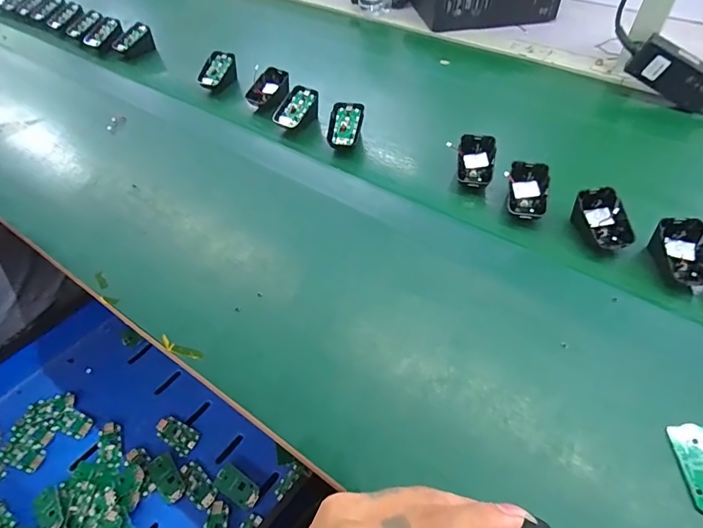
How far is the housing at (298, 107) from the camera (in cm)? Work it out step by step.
Edge pixels: (272, 116), (317, 116)
Real size ~ 6.5 cm
Apparent size = 317 - 272 = 45 px
Focal length ~ 430 px
Depth = focal length * real size / apparent size = 430 * 6.5 / 45 = 62.1 cm
